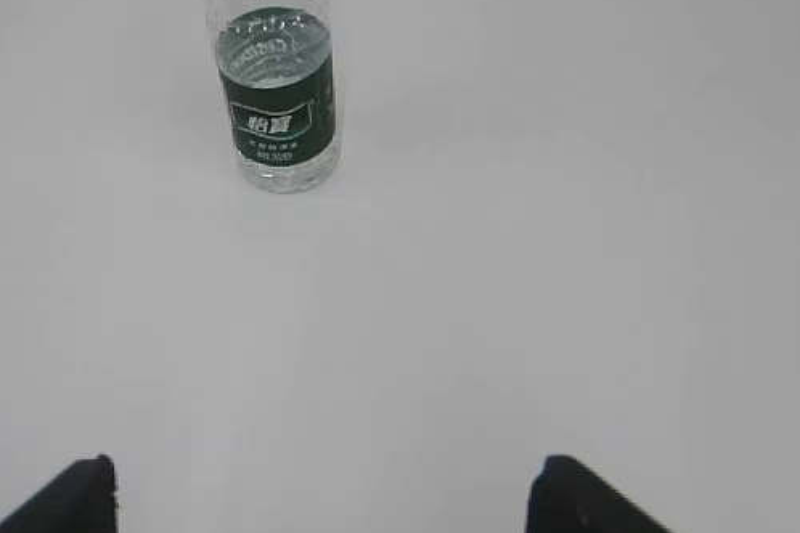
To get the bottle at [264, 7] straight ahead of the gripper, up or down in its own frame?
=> up
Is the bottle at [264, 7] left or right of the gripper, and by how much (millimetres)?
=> left 18
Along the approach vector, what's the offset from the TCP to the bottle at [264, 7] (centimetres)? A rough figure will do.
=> 28
